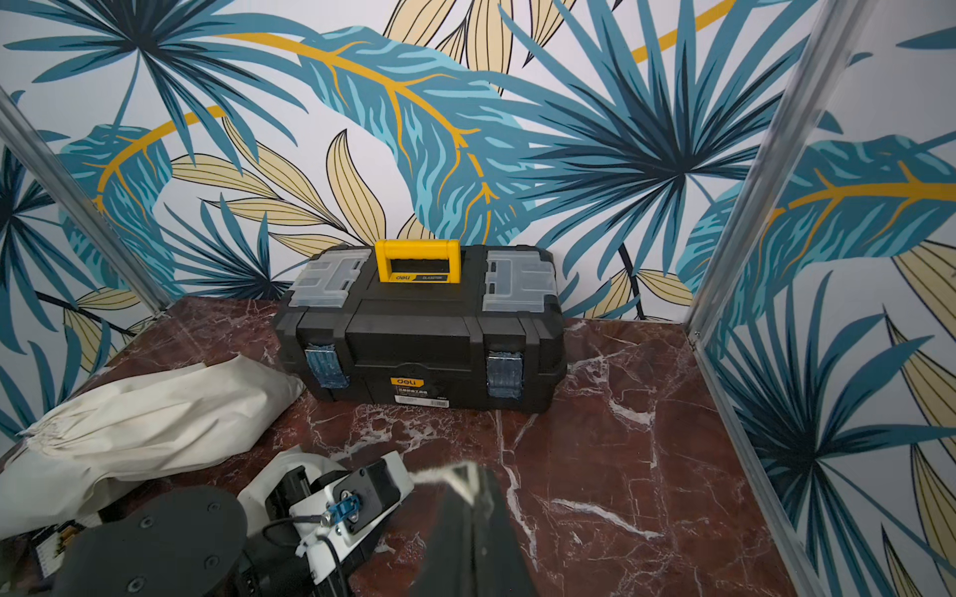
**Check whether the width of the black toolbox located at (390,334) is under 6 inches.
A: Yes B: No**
B

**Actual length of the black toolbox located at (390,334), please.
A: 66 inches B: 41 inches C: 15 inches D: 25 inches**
C

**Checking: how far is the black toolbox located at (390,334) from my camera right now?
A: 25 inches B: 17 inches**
B

